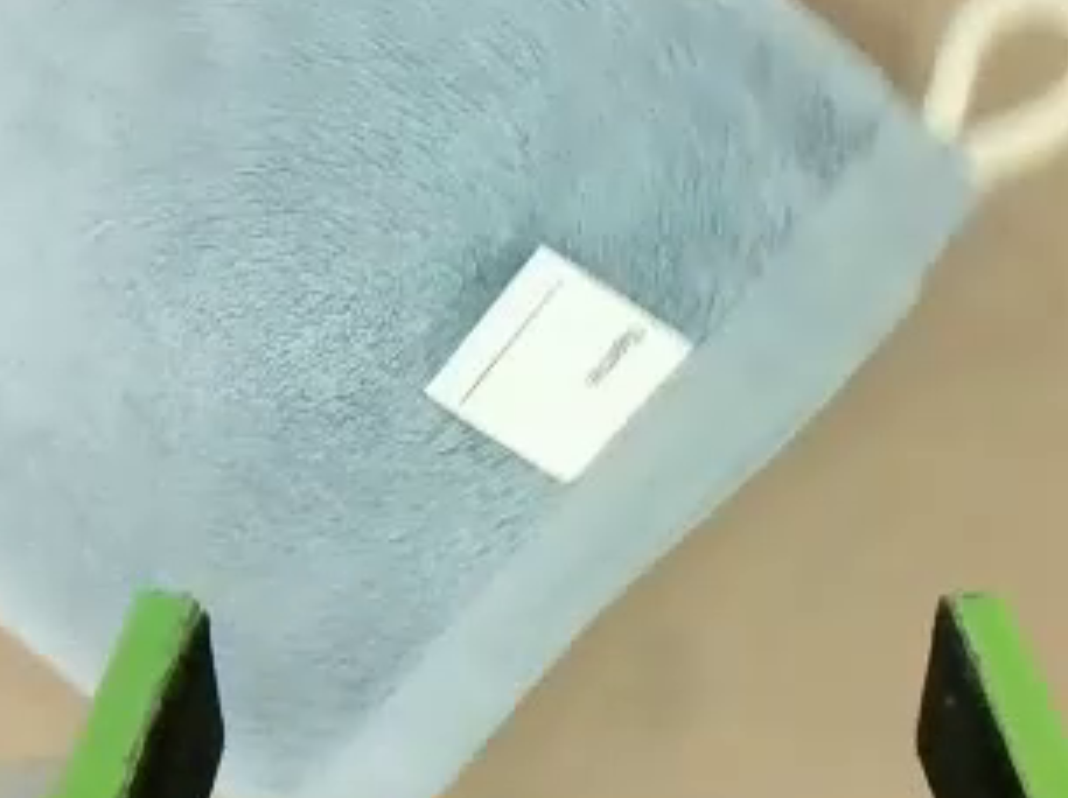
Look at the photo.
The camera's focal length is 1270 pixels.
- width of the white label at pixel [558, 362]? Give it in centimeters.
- 3.0 cm.
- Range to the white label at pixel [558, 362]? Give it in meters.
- 0.211 m.
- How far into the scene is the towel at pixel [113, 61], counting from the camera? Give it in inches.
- 7.7 in.
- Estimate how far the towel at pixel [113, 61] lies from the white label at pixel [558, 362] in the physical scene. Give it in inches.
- 3.5 in.
